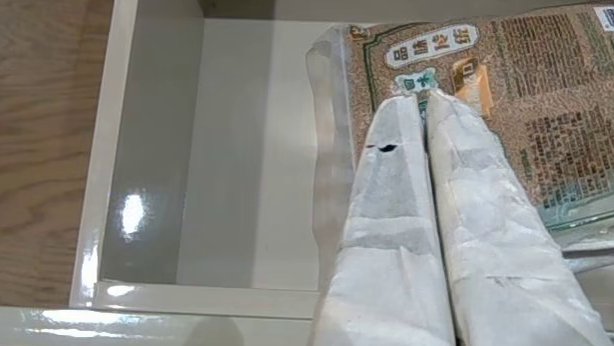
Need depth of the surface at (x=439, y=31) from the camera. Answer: The camera is 20.6 inches from the surface at (x=439, y=31).
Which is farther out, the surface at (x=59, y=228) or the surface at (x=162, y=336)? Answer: My answer is the surface at (x=59, y=228).
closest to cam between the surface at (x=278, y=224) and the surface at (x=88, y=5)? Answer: I'd say the surface at (x=278, y=224).
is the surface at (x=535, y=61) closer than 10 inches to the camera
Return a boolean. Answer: False
